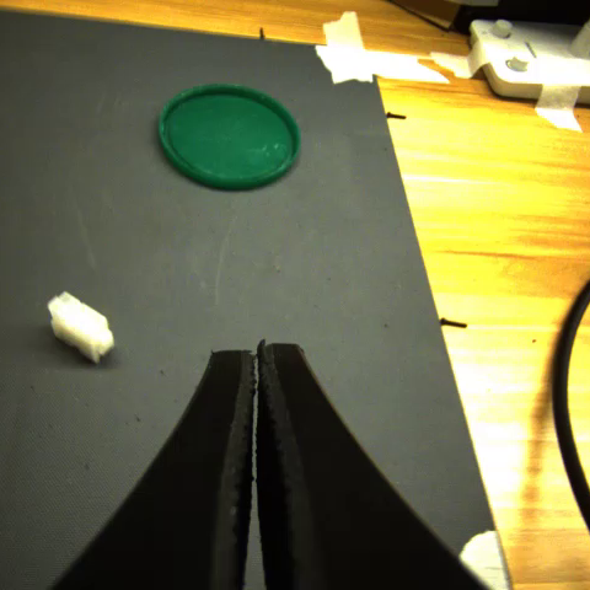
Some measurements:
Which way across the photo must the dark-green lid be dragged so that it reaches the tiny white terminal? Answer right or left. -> left
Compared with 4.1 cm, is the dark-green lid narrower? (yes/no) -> no
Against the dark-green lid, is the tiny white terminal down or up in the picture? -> down
